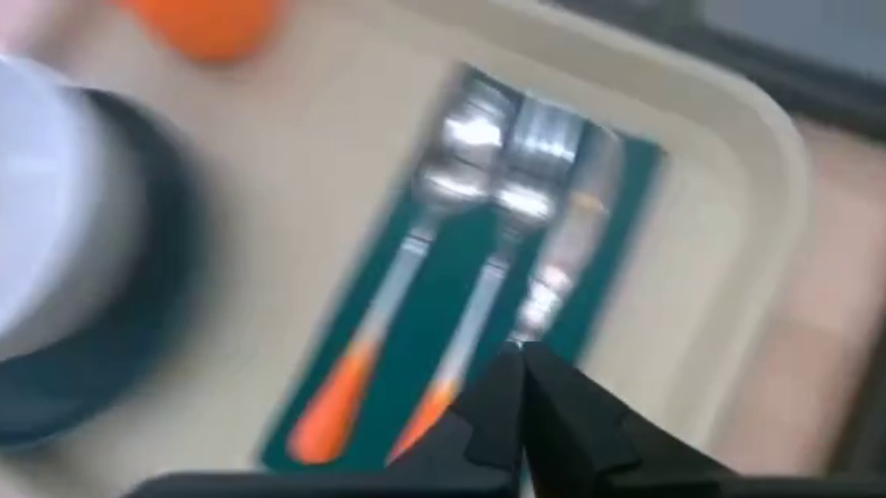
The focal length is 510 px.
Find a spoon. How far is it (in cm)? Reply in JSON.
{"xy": [450, 188], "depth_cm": 25.0}
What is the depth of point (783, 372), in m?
0.204
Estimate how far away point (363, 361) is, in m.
0.237
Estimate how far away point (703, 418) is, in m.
0.202
